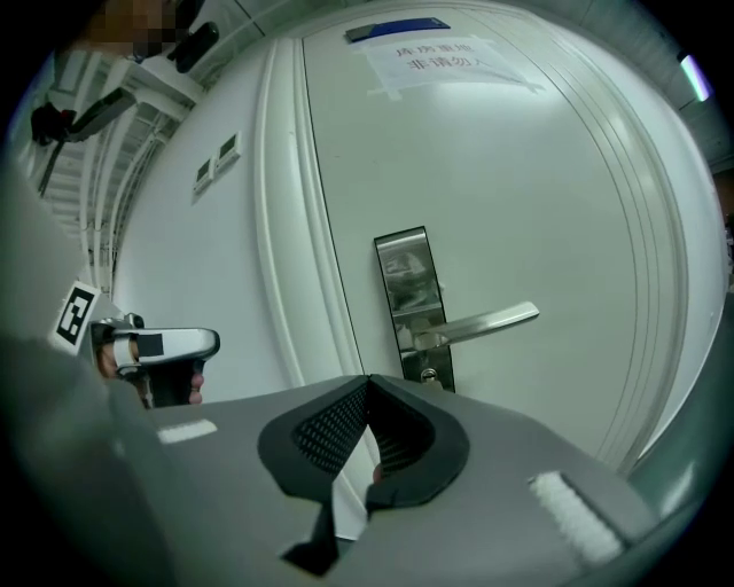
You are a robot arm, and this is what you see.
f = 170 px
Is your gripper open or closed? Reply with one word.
Closed
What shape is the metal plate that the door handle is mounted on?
A tall, narrow rectangle
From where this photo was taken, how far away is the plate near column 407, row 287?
213 millimeters
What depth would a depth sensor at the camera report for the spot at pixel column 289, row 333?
240 millimeters
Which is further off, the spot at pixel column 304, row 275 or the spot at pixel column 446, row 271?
The spot at pixel column 304, row 275
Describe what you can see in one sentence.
A gripper is in front of a pale door with a silver lever handle and a paper sign taped near the top, with a white wall beside it.
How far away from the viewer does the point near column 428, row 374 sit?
219 millimeters
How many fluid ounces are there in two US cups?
16 fluid ounces
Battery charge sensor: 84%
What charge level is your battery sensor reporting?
The battery sensor reports a charge of 84%.
